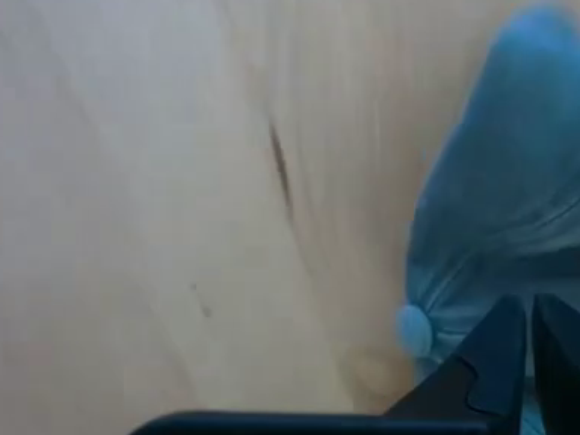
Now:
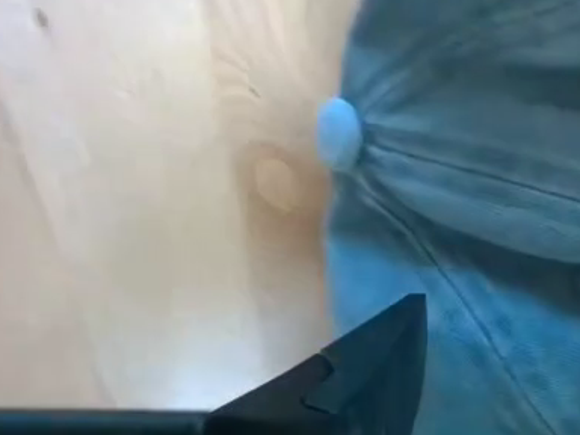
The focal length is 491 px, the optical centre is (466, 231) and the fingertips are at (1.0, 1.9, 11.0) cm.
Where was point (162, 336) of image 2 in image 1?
out of view
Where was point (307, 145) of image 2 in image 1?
[390, 343]
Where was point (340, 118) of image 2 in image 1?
[414, 319]
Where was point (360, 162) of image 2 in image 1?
[433, 346]
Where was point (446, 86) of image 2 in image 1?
[480, 281]
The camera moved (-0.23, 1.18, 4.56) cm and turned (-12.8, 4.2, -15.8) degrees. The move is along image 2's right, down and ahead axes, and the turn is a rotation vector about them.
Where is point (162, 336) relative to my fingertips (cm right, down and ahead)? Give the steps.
Match in image 1: out of view, so can't triangulate
Depth by eye ≈ 13.9 cm
Right of the camera = (x − centre x) × depth / focal length = (162 − 466) × 13.9 / 491 = -8.6 cm
Down from the camera = (y − centre y) × depth / focal length = (336 − 231) × 13.9 / 491 = 3.0 cm
Offset = (right, down, depth) − fingertips = (-8.6, 3.0, 13.9) − (1.0, 1.9, 11.0) = (-9.6, 1.1, 2.9) cm
Would the fingertips close on that exact spot? no
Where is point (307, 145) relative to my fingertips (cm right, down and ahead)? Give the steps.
Match in image 1: (390, 343)
Lens distortion: small
Without the rotation = (390, 343) rotated by (12.8, -4.2, 15.8) degrees = (342, 204)
Parallax in y = 204 − 145 = 59 px
Pixels from centre = 204 − 231 = -27 px
Depth = (focal length × move down − pixels from centre × move ahead) / parallax = (491 × 1.18 − (-27) × 4.56) / 59 = (579.38 − (-123.12)) / 59 = 702.5 / 59 = 11.9 cm
Right of the camera = (x − centre x) × depth / focal length = (307 − 466) × 11.9 / 491 = -3.9 cm
Down from the camera = (y − centre y) × depth / focal length = (145 − 231) × 11.9 / 491 = -2.1 cm
Offset = (right, down, depth) − fingertips = (-3.9, -2.1, 11.9) − (1.0, 1.9, 11.0) = (-4.9, -4.0, 0.9) cm
Would the fingertips close on that exact spot? no
